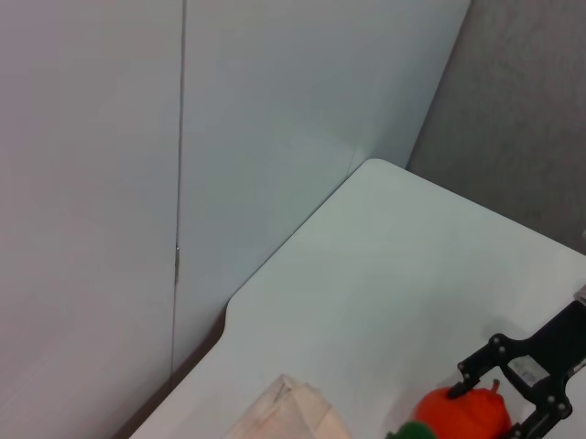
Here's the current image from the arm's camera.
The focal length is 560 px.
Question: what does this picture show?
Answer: A wrist-camera view of a white table with a black gripper at a round red item, plus a tan object and something green partly in frame.

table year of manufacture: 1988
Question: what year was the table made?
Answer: 1988

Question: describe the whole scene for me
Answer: A white tabletop with rounded corners sits against a plain pale panel that has a thin vertical seam, with a grey surface at the upper right. Along the bottom edge there's a tan, folded-looking object, something green, and a round red item with a small stem. A black gripper reaches in from the right next to the red item.

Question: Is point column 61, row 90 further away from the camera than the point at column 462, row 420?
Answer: no

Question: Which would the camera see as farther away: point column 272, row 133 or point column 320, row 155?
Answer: From the camera's viewpoint, the farther of point column 272, row 133 and point column 320, row 155 is point column 320, row 155.

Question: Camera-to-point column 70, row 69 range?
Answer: Relative to the camera, point column 70, row 69 sits at a depth of 274 millimetres.

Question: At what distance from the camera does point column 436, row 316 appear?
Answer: Point column 436, row 316 lies at roughly 635 millimetres from the camera.

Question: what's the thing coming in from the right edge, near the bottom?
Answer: It's a black two-fingered gripper.

